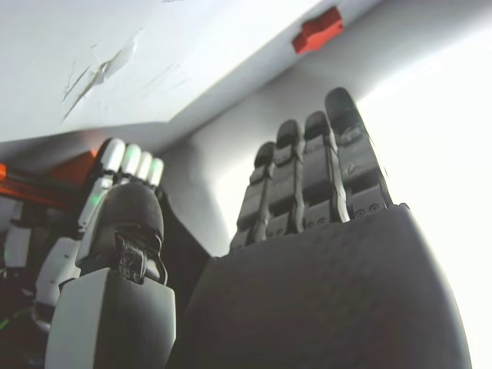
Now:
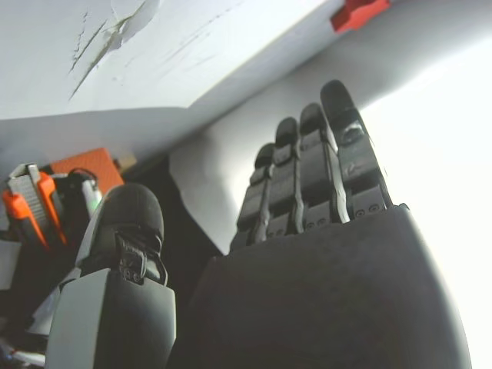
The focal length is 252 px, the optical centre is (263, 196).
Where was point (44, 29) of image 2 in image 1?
[42, 75]
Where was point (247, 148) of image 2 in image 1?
[229, 154]
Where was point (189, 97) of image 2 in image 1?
[168, 113]
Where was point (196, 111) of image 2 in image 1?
[177, 123]
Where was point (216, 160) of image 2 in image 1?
[200, 166]
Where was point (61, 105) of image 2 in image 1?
[54, 127]
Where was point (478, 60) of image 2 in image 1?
[426, 74]
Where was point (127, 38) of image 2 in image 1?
[109, 75]
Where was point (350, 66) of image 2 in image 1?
[316, 80]
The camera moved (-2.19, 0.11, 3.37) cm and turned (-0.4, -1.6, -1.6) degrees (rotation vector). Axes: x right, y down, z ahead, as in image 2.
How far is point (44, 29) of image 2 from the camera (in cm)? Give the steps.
Same point in image 1: (42, 75)
Lens distortion: too large to triangulate
Depth ≈ 10.7 cm
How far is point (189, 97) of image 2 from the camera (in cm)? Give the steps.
Same point in image 1: (168, 113)
Lens distortion: small
With the camera's turn undone = (168, 113) rotated by (0.4, 1.6, 1.6) degrees = (178, 109)
Shift in y = 109 - 97 = 12 px
Pixels from centre = 109 - 196 = -87 px
Depth = (focal length * move down - pixels from centre * move ahead) / shift = (252 * 0.11 - (-87) * 3.37) / 12 = (27.72 - (-293.19)) / 12 = 320.91 / 12 = 26.7 cm
